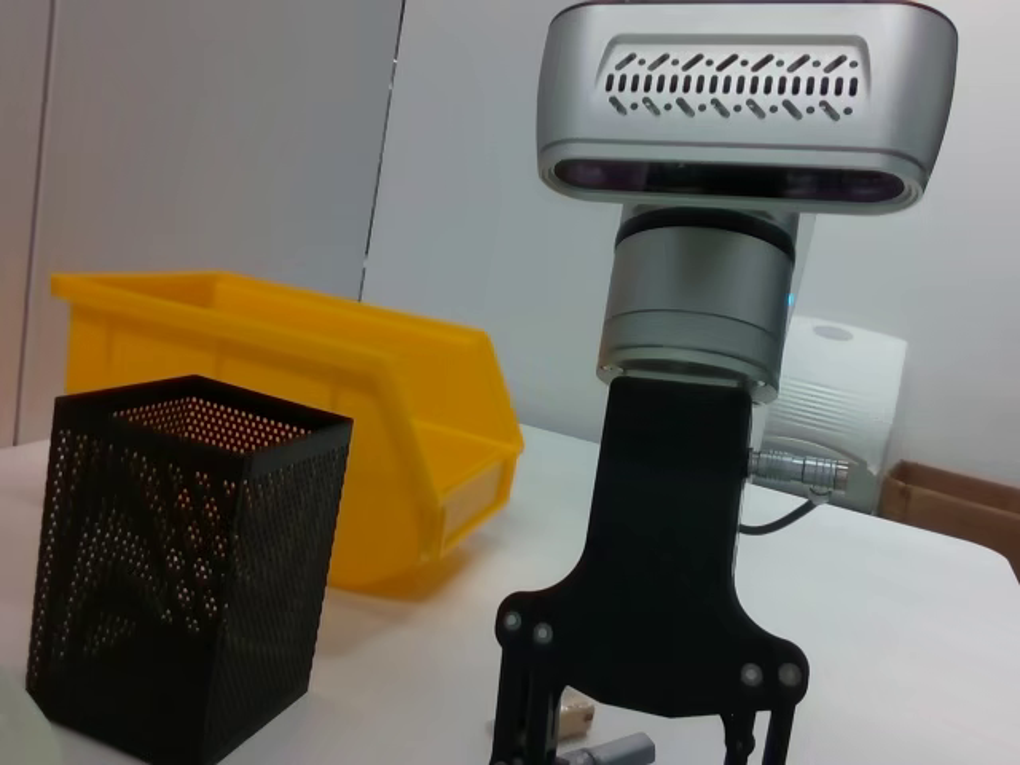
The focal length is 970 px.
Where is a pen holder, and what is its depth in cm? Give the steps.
Position in the image: (174, 584)
Edge pixels: (38, 549), (323, 593)
Size in pixels = √((323 − 38)² + (593 − 549)²) = 288 px
Real size ≈ 9.9 cm
Distance = focal length × real size / size in pixels = 970 × 9.9 / 288 = 33.3 cm
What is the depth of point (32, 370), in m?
0.598
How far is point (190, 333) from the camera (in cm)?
46.7
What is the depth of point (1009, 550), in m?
2.471
